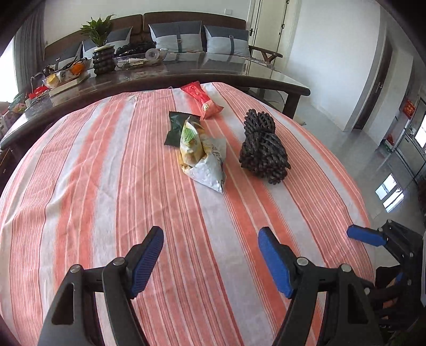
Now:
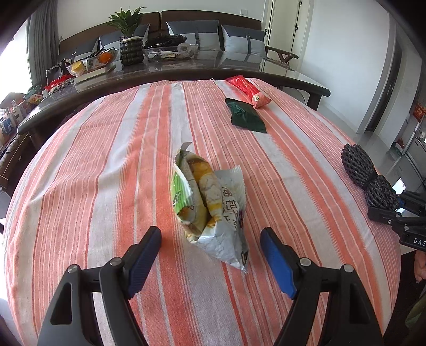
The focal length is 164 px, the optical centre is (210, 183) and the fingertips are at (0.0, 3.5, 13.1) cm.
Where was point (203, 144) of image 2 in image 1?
[127, 171]
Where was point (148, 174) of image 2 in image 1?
[79, 204]
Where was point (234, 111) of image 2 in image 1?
[173, 127]
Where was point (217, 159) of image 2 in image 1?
[134, 190]
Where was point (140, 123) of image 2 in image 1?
[85, 147]
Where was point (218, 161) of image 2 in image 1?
[135, 193]
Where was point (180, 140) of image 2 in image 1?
[109, 167]
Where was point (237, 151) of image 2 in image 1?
[159, 177]
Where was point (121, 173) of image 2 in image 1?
[60, 203]
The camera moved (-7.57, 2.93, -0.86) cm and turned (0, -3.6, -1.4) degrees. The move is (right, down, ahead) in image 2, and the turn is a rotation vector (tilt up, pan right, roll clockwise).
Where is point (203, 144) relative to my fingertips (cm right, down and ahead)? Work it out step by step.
Same point in image 1: (127, 171)
Lens distortion: too large to triangulate
Depth ≈ 18.7 cm
Right of the camera ≈ -0.8 cm
Down from the camera ≈ -4.6 cm
From the fingertips = (right, down, depth) - fingertips = (-0.8, -4.6, 18.7) - (0.0, 3.5, 13.1) = (-0.8, -8.1, 5.6) cm
If I closed now, would that point be between the fingertips? no
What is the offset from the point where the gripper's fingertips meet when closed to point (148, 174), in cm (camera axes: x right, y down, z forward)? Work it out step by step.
Same point in image 1: (79, 204)
Lens distortion: too large to triangulate
Depth ≈ 15.3 cm
Right of the camera ≈ -6.1 cm
Down from the camera ≈ -1.0 cm
From the fingertips = (right, down, depth) - fingertips = (-6.1, -1.0, 15.3) - (0.0, 3.5, 13.1) = (-6.1, -4.5, 2.2) cm
If I closed now, would that point be between the fingertips? no
